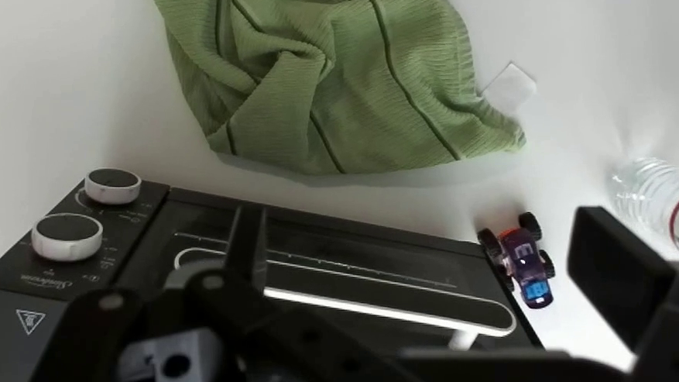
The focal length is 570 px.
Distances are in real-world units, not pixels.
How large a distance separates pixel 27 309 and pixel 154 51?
0.25m

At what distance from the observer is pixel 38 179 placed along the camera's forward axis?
20.19 inches

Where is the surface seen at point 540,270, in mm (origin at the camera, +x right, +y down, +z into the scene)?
(177, 69, 516)

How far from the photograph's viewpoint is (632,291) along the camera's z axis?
0.13m

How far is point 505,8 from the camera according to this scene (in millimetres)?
495

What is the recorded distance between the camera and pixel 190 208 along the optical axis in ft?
1.55

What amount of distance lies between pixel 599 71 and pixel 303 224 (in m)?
0.30

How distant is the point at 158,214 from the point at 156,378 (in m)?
0.35

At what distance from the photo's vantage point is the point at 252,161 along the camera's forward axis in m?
0.52

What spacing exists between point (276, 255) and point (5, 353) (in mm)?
184

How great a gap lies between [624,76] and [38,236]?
49.2 cm

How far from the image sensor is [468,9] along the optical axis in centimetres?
49.4

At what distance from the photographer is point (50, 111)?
19.57 inches

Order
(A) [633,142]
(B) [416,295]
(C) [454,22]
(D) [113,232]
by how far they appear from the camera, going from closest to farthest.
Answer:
(B) [416,295]
(D) [113,232]
(C) [454,22]
(A) [633,142]

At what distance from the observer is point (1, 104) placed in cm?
49.3

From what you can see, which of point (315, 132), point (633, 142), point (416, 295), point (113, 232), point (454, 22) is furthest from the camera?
point (633, 142)

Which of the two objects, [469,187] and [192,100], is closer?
[192,100]

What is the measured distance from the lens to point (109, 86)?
49.4cm

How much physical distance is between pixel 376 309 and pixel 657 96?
1.188 ft

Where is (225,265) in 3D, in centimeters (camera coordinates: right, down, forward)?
(-2.5, 1.6, 12.6)

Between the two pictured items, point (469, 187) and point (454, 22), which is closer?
point (454, 22)

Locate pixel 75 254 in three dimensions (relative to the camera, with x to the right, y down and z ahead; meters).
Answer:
(-0.167, 0.040, 0.355)

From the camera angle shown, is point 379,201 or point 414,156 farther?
point 379,201
